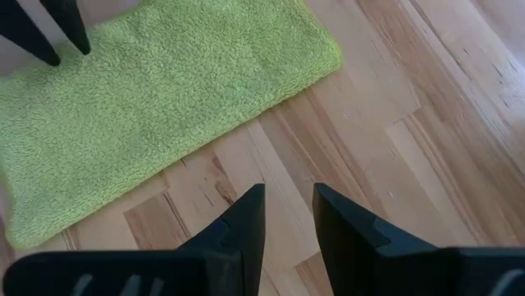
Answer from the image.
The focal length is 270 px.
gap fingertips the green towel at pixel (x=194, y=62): 175 mm.
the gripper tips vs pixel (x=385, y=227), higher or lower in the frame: Higher.
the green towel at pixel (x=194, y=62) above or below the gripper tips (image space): Above.
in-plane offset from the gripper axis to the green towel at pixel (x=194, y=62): Left by 75 mm, up by 44 mm.
